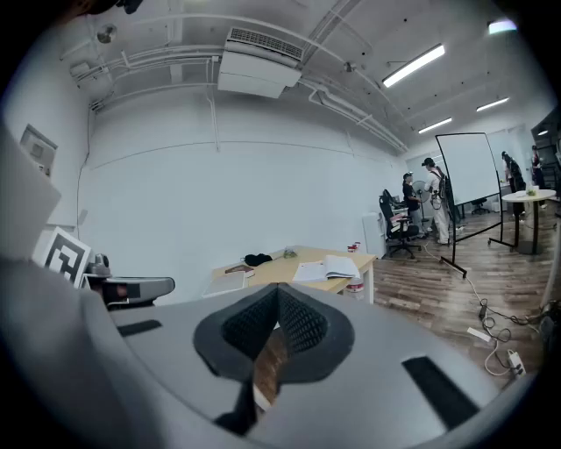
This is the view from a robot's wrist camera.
[request] Which one is closer to the lens, the surface at (259,166) or the surface at (383,173), in this image?
[reply] the surface at (259,166)
[request] depth of the surface at (270,115)
[reply] 1.68 m
[request] Determine whether the surface at (200,197) is positioned at a distance of less than 0.53 m from the camera. Reply YES or NO.
[reply] NO
[request] Is the surface at (196,186) out past 1.6 m from the camera? Reply YES or NO.
[reply] NO
[request] Need depth of the surface at (287,270) from the camera.
[reply] 0.87 m
[request] Depth to the surface at (183,245), please.
[reply] 1.11 m
